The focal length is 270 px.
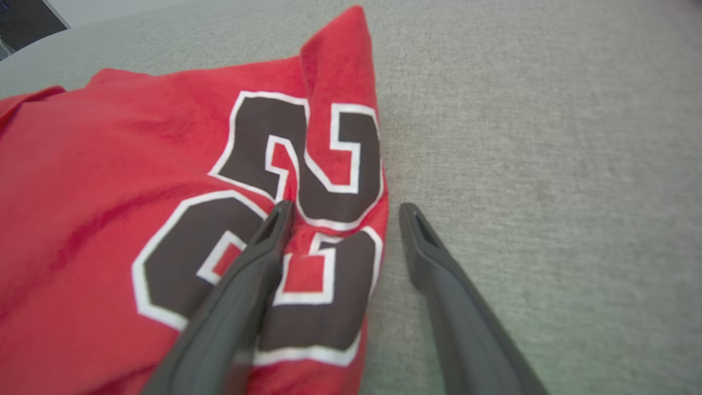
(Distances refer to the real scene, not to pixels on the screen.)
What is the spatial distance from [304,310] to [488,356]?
0.044m

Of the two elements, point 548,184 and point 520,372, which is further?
point 548,184

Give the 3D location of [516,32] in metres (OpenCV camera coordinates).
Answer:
(0.098, -0.095, 0.155)

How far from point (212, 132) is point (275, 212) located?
5.0 centimetres

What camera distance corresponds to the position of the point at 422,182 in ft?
0.349

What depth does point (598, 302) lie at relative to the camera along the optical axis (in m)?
0.076

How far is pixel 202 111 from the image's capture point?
11.5 centimetres

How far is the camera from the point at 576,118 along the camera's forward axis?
0.367 feet

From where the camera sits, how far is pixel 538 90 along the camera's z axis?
0.407ft

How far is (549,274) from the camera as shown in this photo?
8.3cm

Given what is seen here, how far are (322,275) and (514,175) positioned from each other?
0.267ft

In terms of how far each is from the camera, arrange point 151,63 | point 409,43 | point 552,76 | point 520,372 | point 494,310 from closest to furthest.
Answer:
point 520,372
point 494,310
point 552,76
point 409,43
point 151,63

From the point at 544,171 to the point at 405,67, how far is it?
0.089 metres

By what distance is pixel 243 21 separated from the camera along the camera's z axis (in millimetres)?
232

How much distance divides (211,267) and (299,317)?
0.032m

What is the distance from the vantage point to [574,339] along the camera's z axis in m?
0.073

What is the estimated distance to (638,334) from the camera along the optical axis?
7.1 cm

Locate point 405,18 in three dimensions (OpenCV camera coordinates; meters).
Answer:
(0.039, -0.122, 0.186)

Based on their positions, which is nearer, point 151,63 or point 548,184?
point 548,184

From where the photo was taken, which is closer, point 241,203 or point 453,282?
point 453,282

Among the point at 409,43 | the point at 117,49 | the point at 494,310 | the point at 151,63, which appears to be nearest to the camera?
the point at 494,310

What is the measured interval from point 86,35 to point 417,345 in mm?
486

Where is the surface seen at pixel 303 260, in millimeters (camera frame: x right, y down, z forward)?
(-14, 20, 79)
